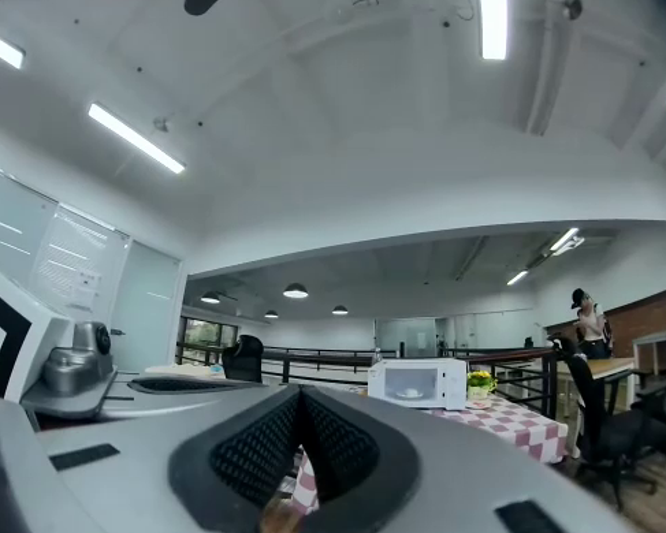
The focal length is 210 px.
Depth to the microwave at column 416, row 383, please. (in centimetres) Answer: 103.7
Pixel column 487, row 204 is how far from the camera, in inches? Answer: 72.6
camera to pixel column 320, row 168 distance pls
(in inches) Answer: 108.5
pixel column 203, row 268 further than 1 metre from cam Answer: yes
